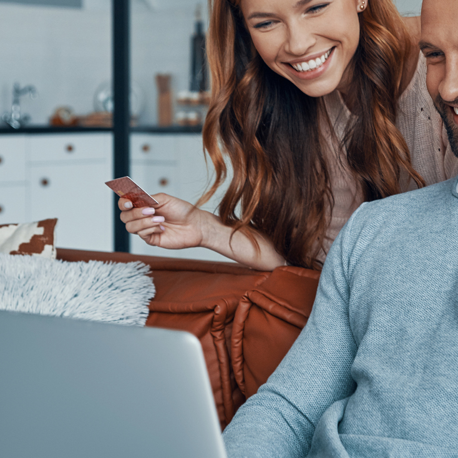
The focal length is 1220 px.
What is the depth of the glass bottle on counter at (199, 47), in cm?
397.9
